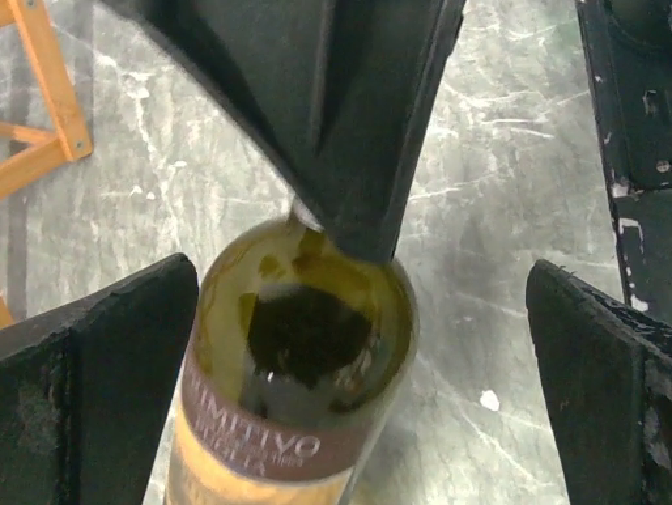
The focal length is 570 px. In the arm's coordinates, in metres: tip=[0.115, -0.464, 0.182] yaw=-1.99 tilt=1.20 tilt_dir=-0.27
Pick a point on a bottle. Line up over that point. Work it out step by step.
Bottle: at (305, 330)
Going straight down, the gripper lands at: (379, 276)
Offset right in the picture ≈ -0.019 m
Offset up in the picture ≈ -0.016 m
Picture right, in the arm's axes = (cos(yaw), sin(yaw)) = (cos(-1.99), sin(-1.99)) = (-0.407, -0.913)
Picture up, in the arm's axes = (-sin(yaw), cos(yaw)) = (0.913, -0.407)
Move = offset right × picture right + offset up × picture up = -0.019 × (-0.407, -0.913) + (-0.016) × (0.913, -0.407) = (-0.007, 0.024) m
Target = tip + move = (0.115, -0.464) + (-0.007, 0.024) = (0.108, -0.440) m
Distance to move = √((-0.007)² + 0.024²) = 0.025 m
Lined up to begin with (within 0.02 m)? 0.025 ≥ 0.02, so no
